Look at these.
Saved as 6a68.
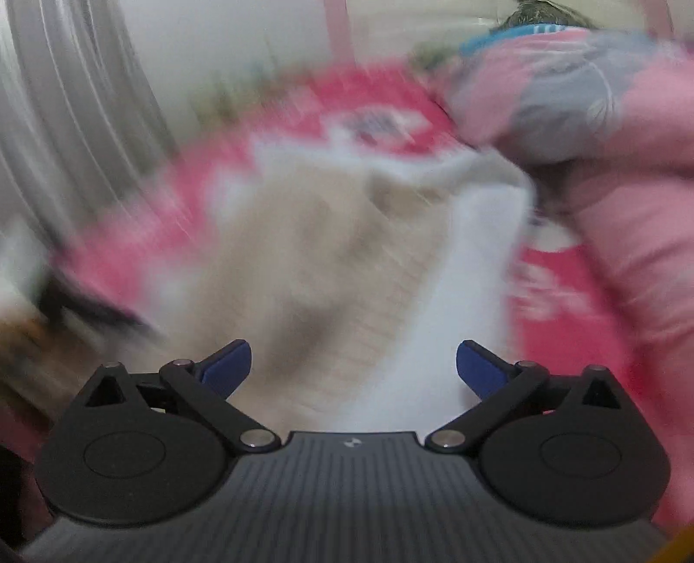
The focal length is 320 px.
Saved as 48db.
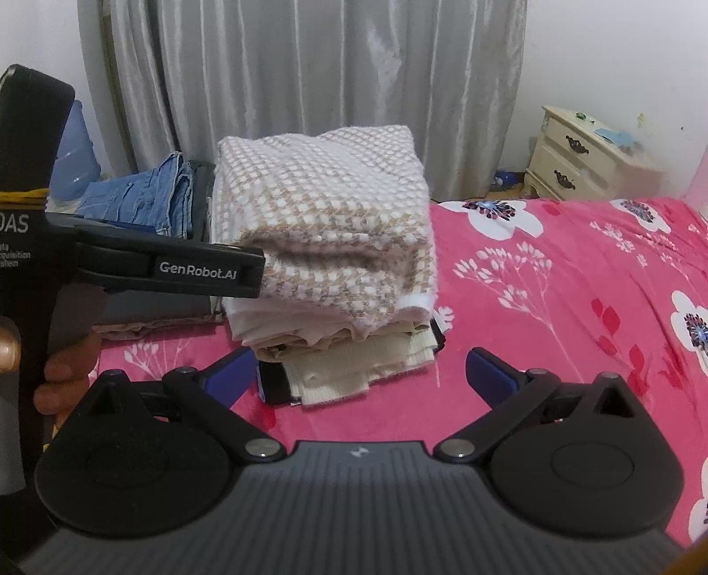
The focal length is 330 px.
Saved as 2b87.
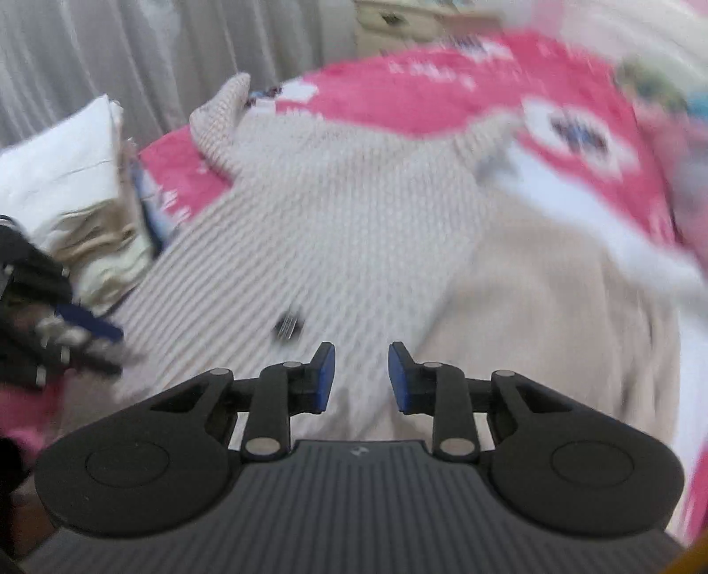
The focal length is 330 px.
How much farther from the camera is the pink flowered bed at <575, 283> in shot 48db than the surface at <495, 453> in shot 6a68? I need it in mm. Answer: 391 millimeters
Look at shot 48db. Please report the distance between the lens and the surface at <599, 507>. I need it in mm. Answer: 36 millimeters
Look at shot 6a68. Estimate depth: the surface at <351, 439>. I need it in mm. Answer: 63 millimeters
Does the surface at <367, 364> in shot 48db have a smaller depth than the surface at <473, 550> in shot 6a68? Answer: no
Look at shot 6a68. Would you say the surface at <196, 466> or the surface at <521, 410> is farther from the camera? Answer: the surface at <521, 410>
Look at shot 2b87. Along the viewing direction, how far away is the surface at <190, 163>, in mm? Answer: 395 millimeters
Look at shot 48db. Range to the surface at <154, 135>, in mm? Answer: 884 millimeters
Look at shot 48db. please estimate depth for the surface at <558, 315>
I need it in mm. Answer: 405 millimeters
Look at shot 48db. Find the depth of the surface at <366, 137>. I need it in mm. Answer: 349 millimeters
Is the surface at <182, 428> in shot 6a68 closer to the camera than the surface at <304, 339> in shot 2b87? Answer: yes
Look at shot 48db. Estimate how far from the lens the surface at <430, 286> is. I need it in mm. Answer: 284 millimeters
